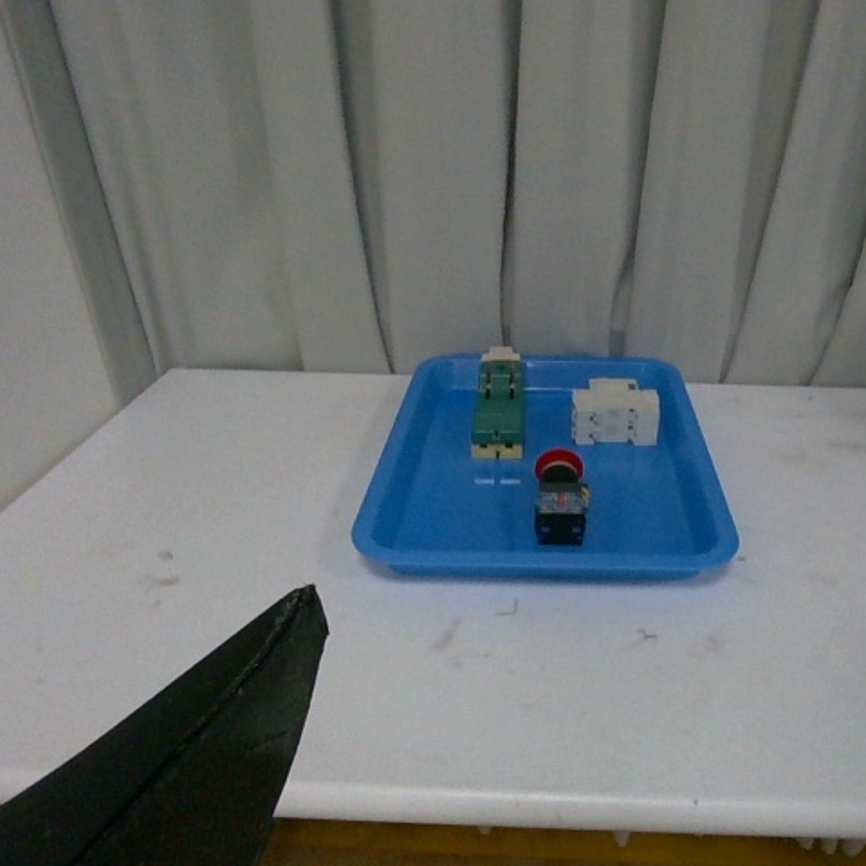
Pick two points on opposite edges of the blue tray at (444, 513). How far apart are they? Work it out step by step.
Physical size ≈ 25.8 cm
Edges: (379, 463), (713, 471)
Size in pixels = √((713 − 379)² + (471 − 463)²) = 334 px
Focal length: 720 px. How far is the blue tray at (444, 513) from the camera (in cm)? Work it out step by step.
Distance = focal length × physical size / size in pixels = 720 × 25.8 / 334 = 55.6 cm
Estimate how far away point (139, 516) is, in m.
0.548
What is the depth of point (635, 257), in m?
0.676
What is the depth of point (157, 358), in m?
0.745
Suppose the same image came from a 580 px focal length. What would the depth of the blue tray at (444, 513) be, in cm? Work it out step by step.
Distance = focal length × physical size / size in pixels = 580 × 25.8 / 334 = 44.8 cm
